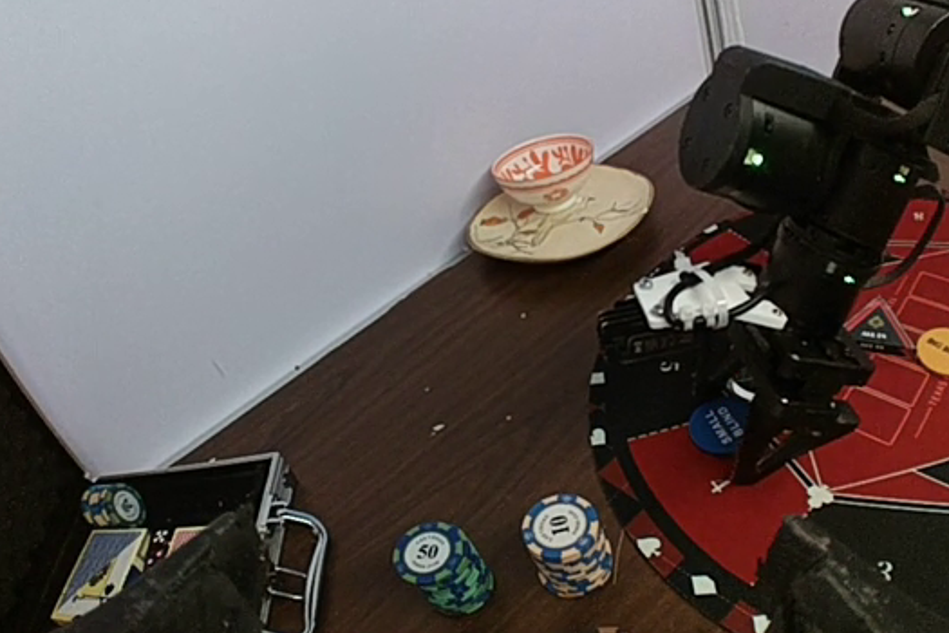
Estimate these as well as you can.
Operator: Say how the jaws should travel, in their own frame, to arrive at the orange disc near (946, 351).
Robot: 30.8 cm right / 12.7 cm down / 22.7 cm forward
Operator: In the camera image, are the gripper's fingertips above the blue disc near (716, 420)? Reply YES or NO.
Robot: NO
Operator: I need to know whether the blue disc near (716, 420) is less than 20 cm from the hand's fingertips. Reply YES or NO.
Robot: NO
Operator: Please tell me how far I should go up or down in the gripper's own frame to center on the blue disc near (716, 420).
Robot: 17.2 cm down
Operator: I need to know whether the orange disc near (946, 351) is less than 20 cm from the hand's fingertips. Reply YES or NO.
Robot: NO
